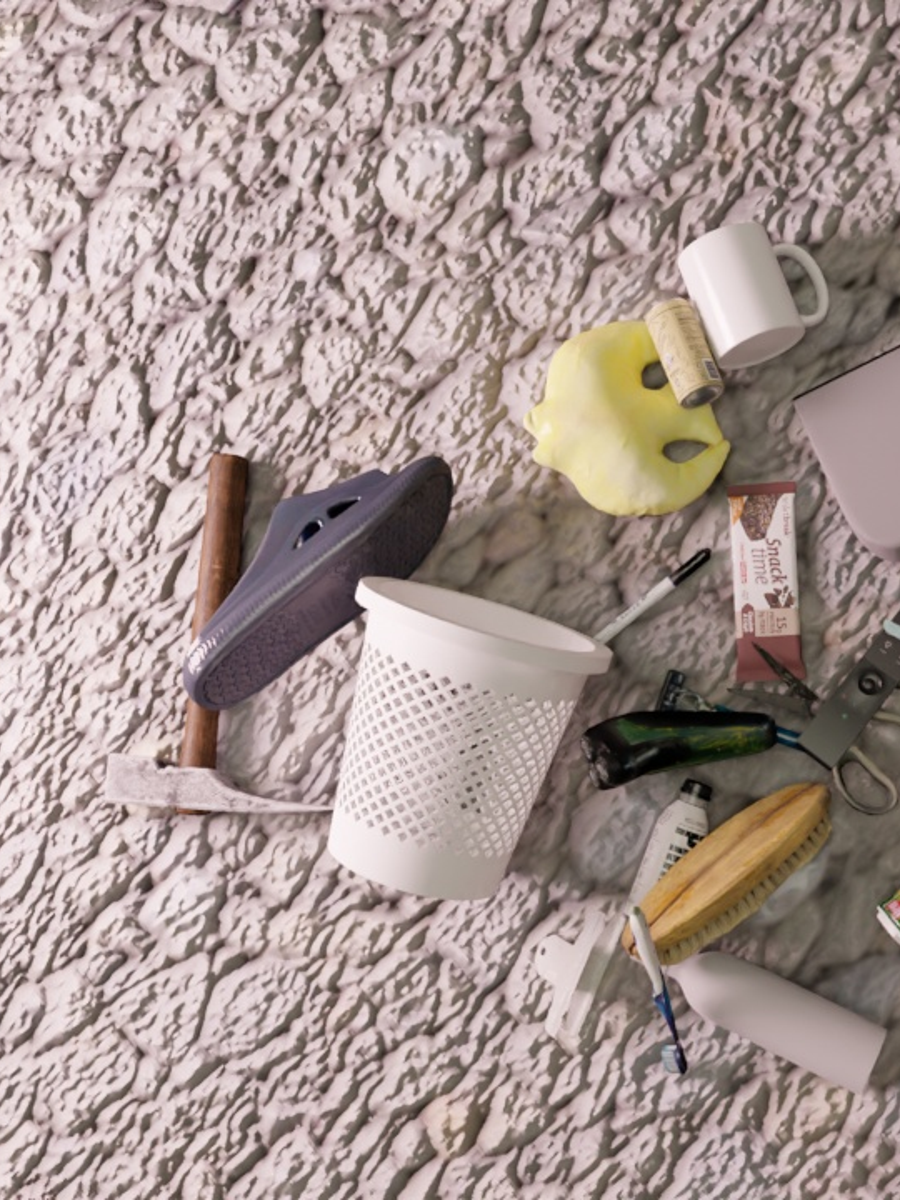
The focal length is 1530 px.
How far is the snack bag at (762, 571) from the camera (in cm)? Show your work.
Edge pixels: (759, 483), (771, 681)
Physical size parallel to the image plane ≈ 15.6 cm
Size in the image = √((771 − 759)² + (681 − 483)²) = 198 px
Distance from the camera = focal length × physical size / size in the image = 1530 × 15.6 / 198 = 120.5 cm
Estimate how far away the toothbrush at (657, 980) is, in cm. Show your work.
Edge pixels: (634, 906), (678, 1074)
Physical size parallel to the image plane ≈ 12.6 cm
Size in the image = √((678 − 634)² + (1074 − 906)²) = 174 px
Distance from the camera = focal length × physical size / size in the image = 1530 × 12.6 / 174 = 110.8 cm
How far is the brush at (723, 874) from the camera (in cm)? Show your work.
Edge pixels: (654, 943), (828, 789)
Physical size parallel to the image plane ≈ 17.4 cm
Size in the image = √((828 − 654)² + (943 − 789)²) = 232 px
Distance from the camera = focal length × physical size / size in the image = 1530 × 17.4 / 232 = 114.7 cm
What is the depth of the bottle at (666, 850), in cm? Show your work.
Edge pixels: (712, 788), (628, 902)
Physical size parallel to the image plane ≈ 10.9 cm
Size in the image = √((712 − 628)² + (902 − 788)²) = 142 px
Distance from the camera = focal length × physical size / size in the image = 1530 × 10.9 / 142 = 117.4 cm
